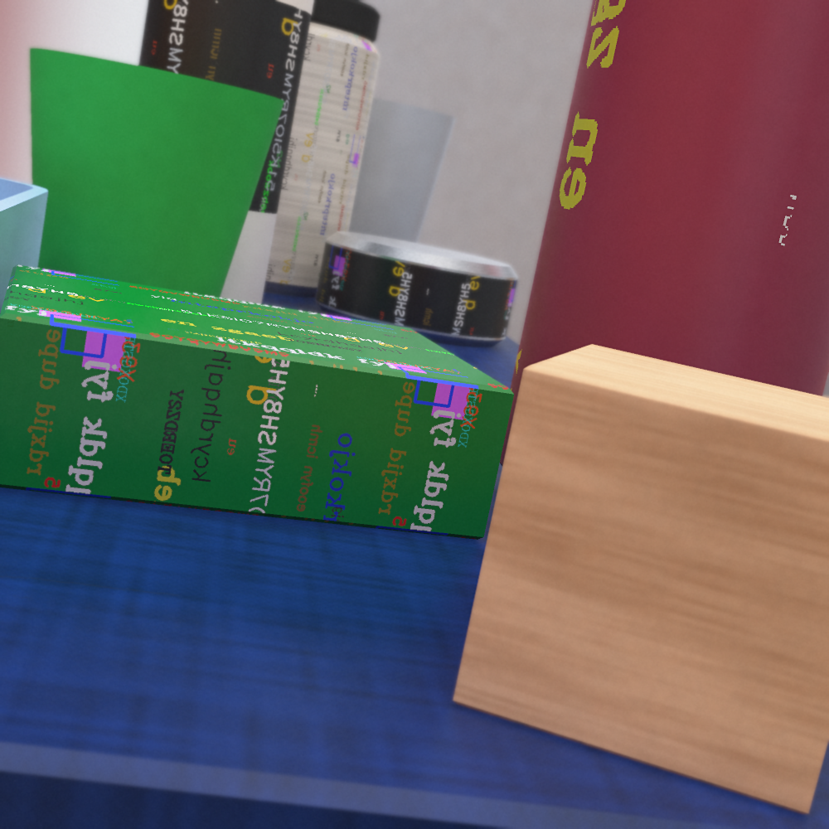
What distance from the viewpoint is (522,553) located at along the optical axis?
150mm

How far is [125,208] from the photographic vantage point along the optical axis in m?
0.368

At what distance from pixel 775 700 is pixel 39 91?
0.998 ft

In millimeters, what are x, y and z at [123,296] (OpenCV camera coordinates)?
(-57, -23, 246)

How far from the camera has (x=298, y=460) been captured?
0.714 ft

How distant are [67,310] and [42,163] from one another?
0.586ft

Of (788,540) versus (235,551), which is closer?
(788,540)

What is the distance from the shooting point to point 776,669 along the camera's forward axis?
0.142 meters

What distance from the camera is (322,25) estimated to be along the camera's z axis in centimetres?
55.4

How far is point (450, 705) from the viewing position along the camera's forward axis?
0.154 metres

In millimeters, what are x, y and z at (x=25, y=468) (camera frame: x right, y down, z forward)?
(-64, 9, 205)

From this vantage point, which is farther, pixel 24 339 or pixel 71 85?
pixel 71 85

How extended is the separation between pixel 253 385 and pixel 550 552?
8.0cm

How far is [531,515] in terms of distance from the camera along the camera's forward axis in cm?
14.9

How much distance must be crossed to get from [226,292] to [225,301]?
19.7cm

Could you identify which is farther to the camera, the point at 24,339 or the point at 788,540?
the point at 24,339

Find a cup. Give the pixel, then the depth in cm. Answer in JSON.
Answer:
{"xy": [143, 169], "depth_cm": 36.5}

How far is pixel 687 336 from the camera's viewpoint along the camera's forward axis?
241mm
